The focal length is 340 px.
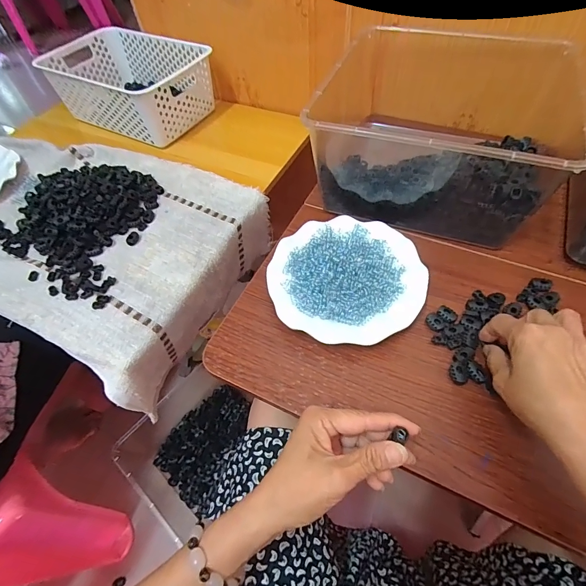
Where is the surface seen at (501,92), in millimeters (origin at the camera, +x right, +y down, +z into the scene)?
(332, -319, 548)

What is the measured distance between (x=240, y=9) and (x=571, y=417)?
74.7cm

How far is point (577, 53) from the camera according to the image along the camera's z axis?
0.469 m

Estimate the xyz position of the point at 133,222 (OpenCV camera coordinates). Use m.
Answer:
(-0.250, -0.110, 0.538)

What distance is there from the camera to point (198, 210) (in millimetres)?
563

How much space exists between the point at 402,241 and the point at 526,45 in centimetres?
35.5

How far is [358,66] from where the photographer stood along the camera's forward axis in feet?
1.972

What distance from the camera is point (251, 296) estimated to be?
42.8cm

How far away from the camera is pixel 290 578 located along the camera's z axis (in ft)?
1.204

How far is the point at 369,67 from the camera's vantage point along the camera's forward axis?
0.596m

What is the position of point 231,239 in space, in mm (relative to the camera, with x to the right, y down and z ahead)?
(-96, -83, 536)

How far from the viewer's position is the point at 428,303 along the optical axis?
1.332 ft

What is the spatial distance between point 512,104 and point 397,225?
0.988ft

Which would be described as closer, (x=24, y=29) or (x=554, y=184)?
(x=554, y=184)

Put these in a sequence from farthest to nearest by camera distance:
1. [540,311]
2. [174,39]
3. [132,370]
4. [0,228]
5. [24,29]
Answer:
[24,29] > [174,39] > [0,228] > [132,370] > [540,311]

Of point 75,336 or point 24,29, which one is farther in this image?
point 24,29

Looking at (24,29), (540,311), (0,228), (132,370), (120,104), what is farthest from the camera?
(24,29)

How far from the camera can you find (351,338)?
38.0 cm

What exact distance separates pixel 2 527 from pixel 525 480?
653 millimetres

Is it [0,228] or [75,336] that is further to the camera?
[0,228]

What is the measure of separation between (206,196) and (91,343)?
0.291 metres

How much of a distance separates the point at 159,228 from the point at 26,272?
0.194m

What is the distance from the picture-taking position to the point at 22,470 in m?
0.553
